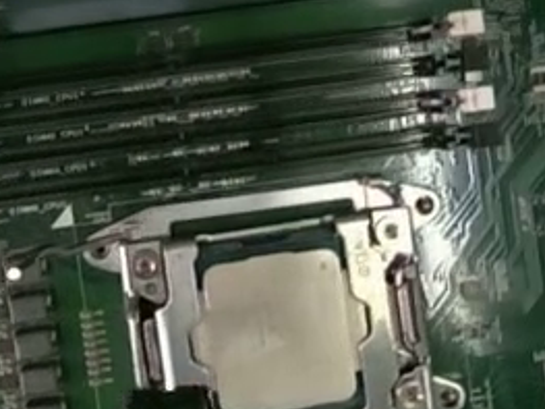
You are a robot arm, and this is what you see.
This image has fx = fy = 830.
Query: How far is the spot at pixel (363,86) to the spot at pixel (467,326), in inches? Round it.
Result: 3 in
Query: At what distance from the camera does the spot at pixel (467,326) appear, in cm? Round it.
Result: 26 cm
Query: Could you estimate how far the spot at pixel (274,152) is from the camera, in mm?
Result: 238 mm
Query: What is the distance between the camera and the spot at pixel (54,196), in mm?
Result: 227 mm
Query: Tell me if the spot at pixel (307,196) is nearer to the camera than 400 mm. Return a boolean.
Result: true
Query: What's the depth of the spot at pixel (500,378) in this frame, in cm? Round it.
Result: 26 cm
